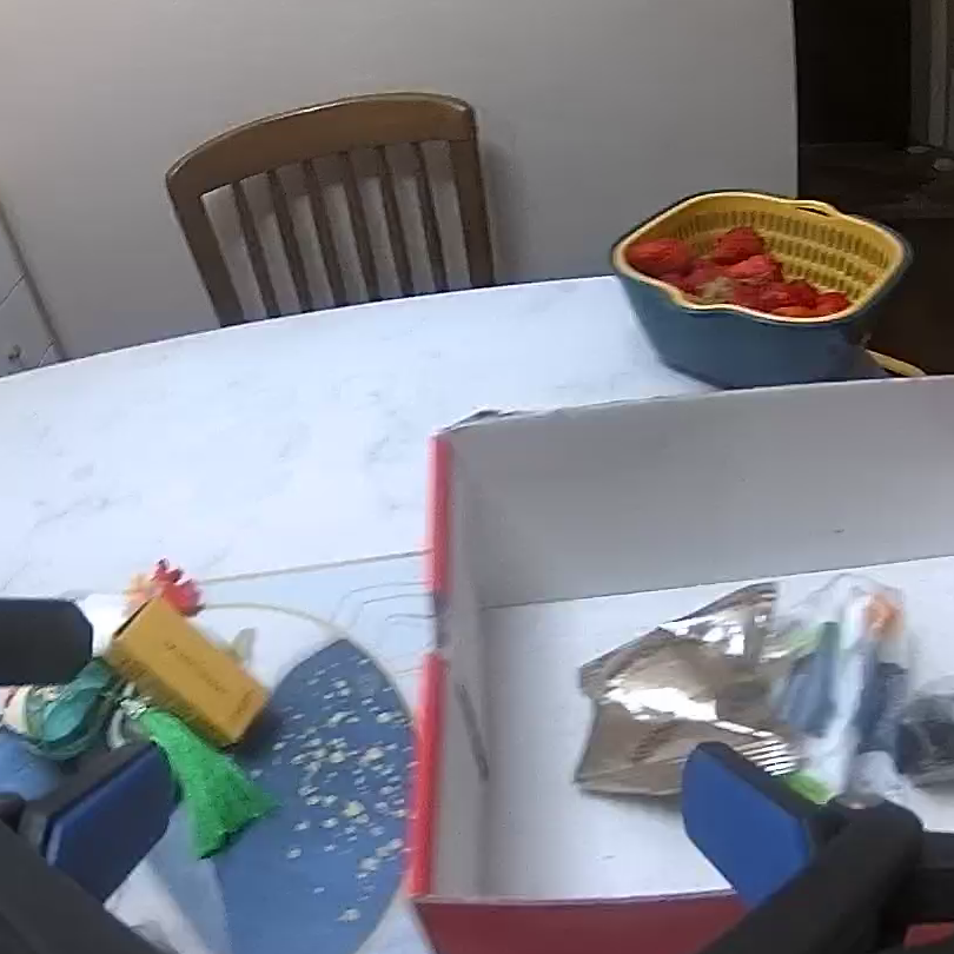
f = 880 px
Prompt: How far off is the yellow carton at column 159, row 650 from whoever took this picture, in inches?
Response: Its depth is about 14.9 inches.

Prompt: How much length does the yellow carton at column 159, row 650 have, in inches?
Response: 2.9 inches, roughly.

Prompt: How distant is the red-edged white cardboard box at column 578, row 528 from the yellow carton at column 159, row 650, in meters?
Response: Best guess: 0.199 meters.

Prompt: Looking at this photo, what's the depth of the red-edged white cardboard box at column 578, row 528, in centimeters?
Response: Maybe 40.3 centimeters.

